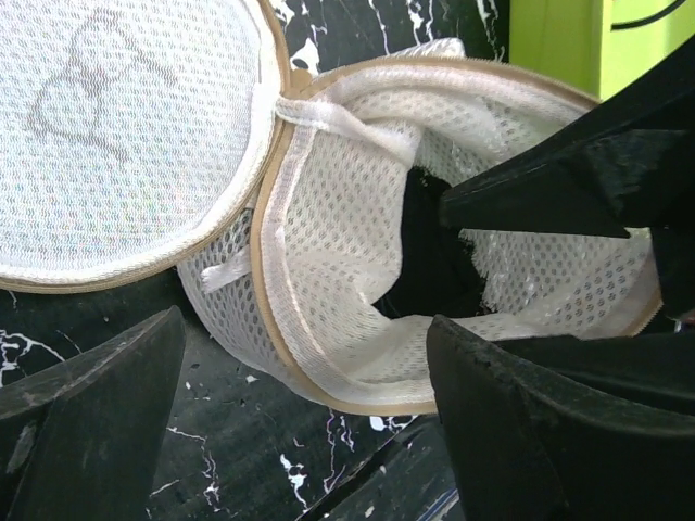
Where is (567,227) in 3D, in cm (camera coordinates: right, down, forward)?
(8.1, -1.2, 18.1)

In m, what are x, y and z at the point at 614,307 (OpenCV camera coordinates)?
(0.100, 0.018, 0.184)

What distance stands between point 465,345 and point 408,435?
23.6 centimetres

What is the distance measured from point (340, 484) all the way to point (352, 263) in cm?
18.0

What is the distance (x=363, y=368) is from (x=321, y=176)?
73 millimetres

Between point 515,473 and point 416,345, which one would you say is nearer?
point 515,473

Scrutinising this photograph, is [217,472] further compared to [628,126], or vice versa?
[217,472]

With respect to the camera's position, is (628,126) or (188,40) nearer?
(628,126)

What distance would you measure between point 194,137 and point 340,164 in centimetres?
5.7

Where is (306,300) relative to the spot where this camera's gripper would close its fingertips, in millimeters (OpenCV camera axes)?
(0, -6, 16)

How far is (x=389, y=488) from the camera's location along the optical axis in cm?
32.2

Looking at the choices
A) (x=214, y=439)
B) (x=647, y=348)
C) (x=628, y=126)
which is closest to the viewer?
(x=647, y=348)

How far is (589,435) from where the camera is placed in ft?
0.214

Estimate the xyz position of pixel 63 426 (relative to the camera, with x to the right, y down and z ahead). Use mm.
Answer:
(-49, 28, 76)

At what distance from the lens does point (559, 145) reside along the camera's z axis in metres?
0.155

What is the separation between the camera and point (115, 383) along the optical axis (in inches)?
3.80

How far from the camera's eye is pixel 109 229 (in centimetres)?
16.4

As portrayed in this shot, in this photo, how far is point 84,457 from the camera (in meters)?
0.083

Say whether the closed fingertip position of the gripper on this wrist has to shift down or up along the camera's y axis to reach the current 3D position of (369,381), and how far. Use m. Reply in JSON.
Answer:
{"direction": "down", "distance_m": 0.023}

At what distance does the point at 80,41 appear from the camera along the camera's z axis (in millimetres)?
165

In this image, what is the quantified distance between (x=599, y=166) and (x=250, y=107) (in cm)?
12.4

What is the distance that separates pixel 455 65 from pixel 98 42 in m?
0.133

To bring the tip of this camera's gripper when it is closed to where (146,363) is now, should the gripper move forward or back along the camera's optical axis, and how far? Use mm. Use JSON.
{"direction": "back", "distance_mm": 34}

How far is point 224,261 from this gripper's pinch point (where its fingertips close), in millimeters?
50

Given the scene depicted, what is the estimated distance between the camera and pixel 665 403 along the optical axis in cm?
10.9

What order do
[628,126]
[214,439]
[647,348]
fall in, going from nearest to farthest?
1. [647,348]
2. [628,126]
3. [214,439]

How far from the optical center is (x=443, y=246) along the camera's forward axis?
0.240 meters
